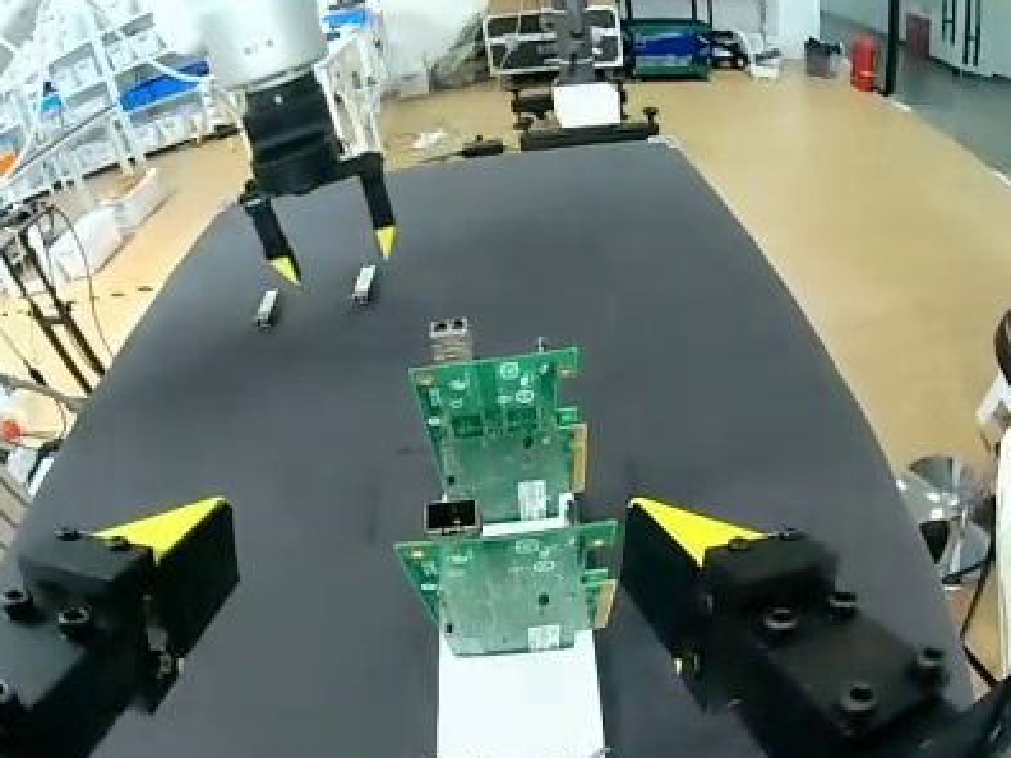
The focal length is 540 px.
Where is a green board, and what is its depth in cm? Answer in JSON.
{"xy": [501, 437], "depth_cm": 23.0}
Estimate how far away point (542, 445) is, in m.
0.23
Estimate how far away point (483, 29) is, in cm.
297.2
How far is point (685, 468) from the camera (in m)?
0.31
